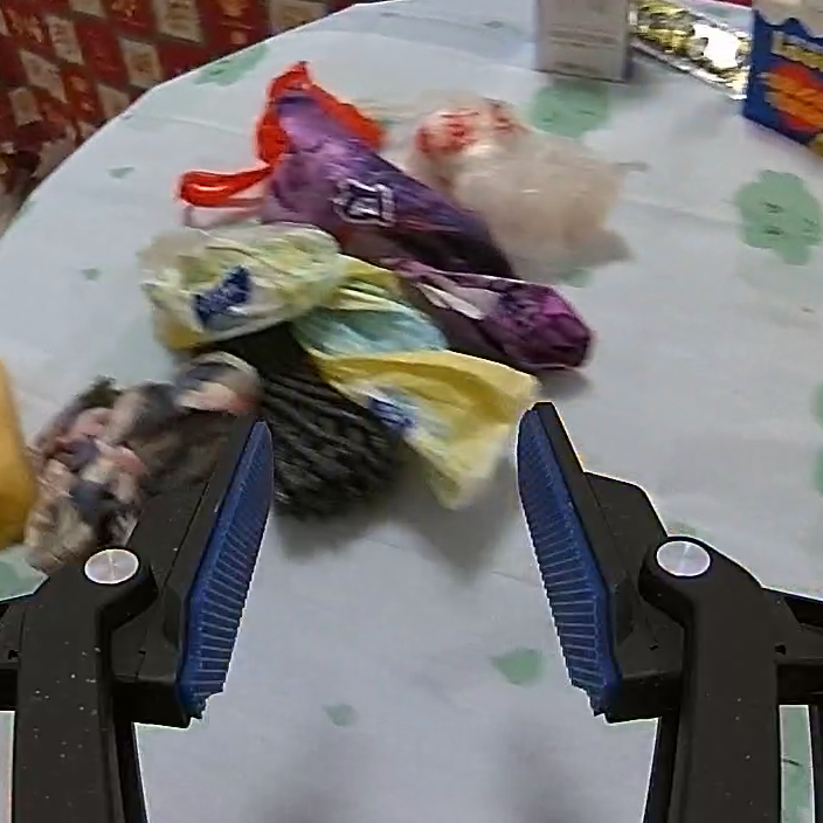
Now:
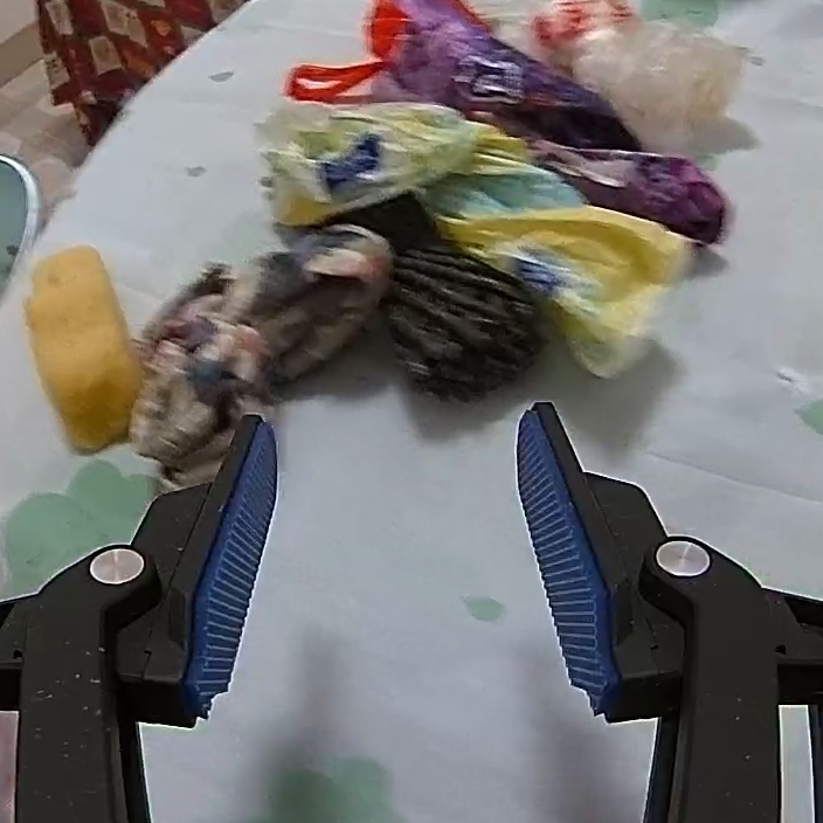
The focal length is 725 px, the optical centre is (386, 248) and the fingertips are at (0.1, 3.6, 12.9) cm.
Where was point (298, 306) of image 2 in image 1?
[173, 431]
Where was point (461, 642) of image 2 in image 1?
[324, 744]
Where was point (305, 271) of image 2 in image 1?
[176, 404]
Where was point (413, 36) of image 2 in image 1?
[294, 156]
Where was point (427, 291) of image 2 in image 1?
[291, 423]
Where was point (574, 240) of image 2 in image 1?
[426, 382]
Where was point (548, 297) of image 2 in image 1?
[400, 436]
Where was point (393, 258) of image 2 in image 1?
[263, 387]
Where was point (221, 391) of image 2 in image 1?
[102, 511]
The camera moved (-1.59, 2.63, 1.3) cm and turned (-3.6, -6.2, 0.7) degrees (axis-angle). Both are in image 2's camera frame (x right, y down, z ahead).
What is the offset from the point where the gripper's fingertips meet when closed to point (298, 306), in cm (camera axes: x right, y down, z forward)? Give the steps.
In image 1: (173, 431)
Lens distortion: too large to triangulate
Depth by eye ≈ 20.3 cm
Right of the camera = (x - centre x) · depth / focal length = (298 - 386) · 20.3 / 725 = -2.5 cm
Down from the camera = (y - centre y) · depth / focal length = (306 - 248) · 20.3 / 725 = 1.6 cm
From the fingertips = (right, down, depth) - fingertips = (-2.5, 1.6, 20.3) - (0.1, 3.6, 12.9) = (-2.6, -2.0, 7.4) cm
Between the fingers? no
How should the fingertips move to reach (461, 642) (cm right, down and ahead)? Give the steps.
In image 1: (324, 744)
Lens distortion: too large to triangulate
Depth by eye ≈ 15.2 cm
Right of the camera ≈ 1.8 cm
Down from the camera ≈ 9.3 cm
From the fingertips = (right, down, depth) - fingertips = (1.8, 9.3, 15.2) - (0.1, 3.6, 12.9) = (1.7, 5.7, 2.3) cm
Between the fingers? no
